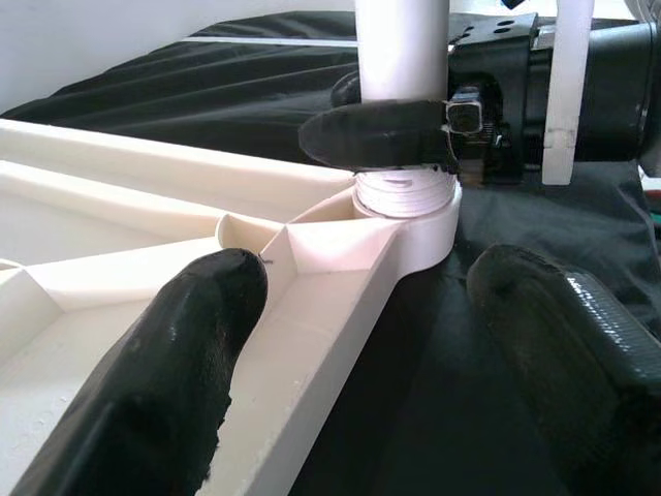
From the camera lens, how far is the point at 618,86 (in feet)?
0.422

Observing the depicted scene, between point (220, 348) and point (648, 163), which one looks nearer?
point (220, 348)

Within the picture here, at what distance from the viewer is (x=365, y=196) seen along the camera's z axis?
19.8 cm

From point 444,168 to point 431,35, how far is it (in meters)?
0.048

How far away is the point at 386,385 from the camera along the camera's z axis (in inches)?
6.79

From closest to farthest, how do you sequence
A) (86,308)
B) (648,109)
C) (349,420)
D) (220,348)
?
(220,348) < (648,109) < (349,420) < (86,308)

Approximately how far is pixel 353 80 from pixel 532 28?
0.073m

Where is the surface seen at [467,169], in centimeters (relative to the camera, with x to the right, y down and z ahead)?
(5.1, -2.9, 15.6)

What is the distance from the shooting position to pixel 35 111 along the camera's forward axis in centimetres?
45.9

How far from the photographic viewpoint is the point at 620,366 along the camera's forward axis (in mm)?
58

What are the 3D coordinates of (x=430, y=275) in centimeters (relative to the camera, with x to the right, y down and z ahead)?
(5.1, 1.3, 21.4)

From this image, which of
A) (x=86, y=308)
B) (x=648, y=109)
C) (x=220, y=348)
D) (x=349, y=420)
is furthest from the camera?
(x=86, y=308)

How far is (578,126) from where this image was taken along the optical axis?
5.39 inches

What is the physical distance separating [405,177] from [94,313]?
17.1 centimetres

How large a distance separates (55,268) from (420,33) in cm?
19.4

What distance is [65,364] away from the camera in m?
0.196

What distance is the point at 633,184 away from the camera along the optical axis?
24.6 centimetres

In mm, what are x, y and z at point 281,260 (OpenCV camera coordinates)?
(-22, 6, 195)

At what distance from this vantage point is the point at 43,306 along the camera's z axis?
21.4cm

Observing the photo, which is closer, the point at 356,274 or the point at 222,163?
the point at 356,274

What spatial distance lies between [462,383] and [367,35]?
0.455ft

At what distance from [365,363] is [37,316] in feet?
0.546

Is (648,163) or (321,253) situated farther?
(321,253)
